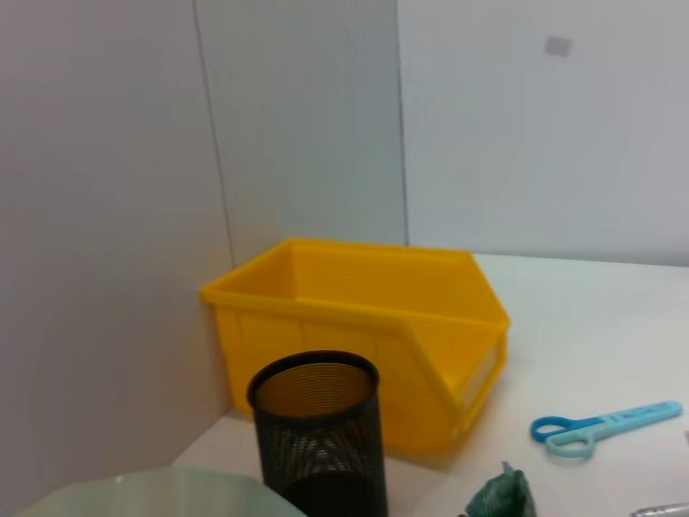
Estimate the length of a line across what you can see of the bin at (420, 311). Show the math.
Physical span: about 23.7 cm
Opposite edges: (218, 335), (505, 358)
Apparent span = sqrt((505 - 218)^2 + (358 - 335)^2) = 288 px
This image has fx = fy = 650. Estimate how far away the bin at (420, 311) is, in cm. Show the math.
Depth = focal length * physical span / apparent span = 650 * 23.7 / 288 = 53.5 cm
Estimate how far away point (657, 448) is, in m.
0.47
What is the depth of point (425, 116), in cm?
86.3
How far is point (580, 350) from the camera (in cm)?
62.0
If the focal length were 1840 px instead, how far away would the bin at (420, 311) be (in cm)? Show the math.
Depth = focal length * physical span / apparent span = 1840 * 23.7 / 288 = 151.4 cm
